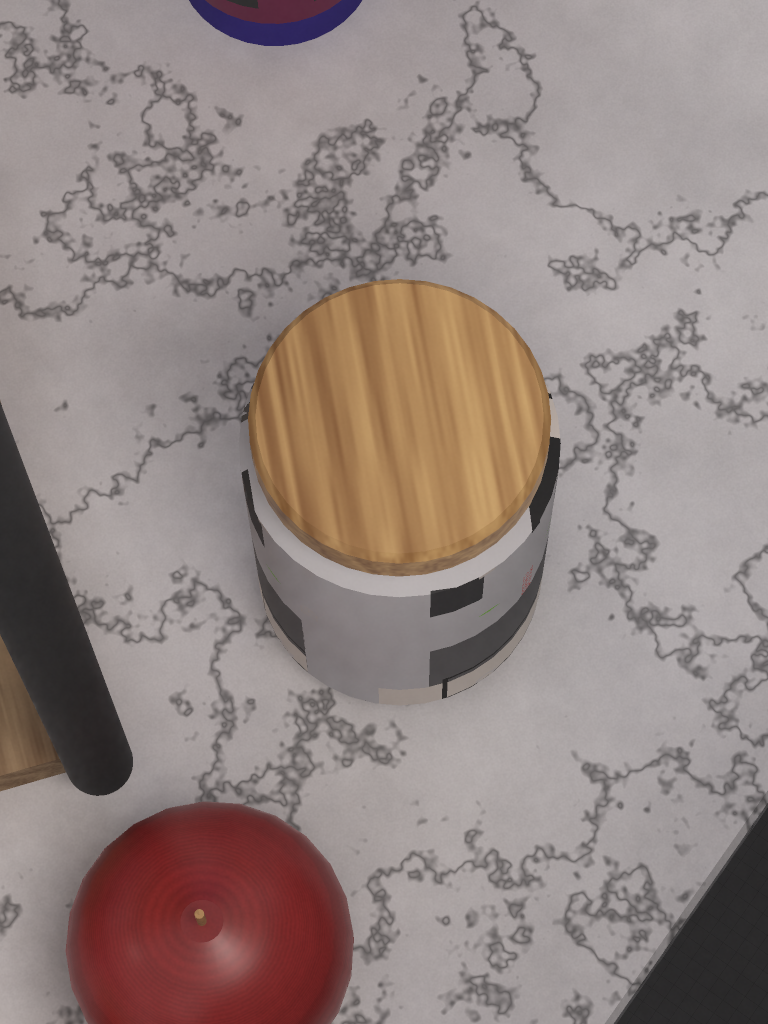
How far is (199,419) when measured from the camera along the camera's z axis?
2.868ft

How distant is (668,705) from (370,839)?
0.096 metres

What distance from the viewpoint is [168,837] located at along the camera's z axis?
2.518 feet

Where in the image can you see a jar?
[399, 489]

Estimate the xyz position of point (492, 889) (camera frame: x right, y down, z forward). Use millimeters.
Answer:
(31, 108, 828)

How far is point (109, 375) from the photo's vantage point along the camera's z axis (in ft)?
2.883

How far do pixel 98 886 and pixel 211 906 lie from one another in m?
0.035

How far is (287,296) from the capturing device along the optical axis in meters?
0.887

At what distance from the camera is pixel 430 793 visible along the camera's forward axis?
2.746 feet

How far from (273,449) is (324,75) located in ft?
0.723

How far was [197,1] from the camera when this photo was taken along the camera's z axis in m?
0.910

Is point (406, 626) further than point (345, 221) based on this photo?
No

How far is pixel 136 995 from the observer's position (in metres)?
0.753

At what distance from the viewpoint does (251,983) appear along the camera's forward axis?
2.466 feet

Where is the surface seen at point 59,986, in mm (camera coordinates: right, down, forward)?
(-92, 135, 820)

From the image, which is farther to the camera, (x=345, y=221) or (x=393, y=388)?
(x=345, y=221)

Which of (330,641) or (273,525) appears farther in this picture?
(330,641)

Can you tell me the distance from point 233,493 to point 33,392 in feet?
0.228
